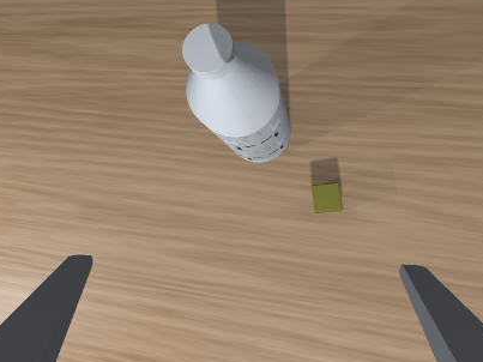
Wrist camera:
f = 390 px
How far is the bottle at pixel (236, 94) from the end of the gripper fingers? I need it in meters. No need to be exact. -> I'd put it at 0.14 meters.
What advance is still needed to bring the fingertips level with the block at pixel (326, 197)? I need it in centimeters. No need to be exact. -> 20 centimeters forward.
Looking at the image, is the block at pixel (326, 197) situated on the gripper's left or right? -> Right, I think.
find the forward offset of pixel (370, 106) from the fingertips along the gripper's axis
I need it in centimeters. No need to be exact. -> That'd be 28 centimeters.
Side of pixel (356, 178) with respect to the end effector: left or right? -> I'm going with right.
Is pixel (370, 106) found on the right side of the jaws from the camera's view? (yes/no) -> Yes.
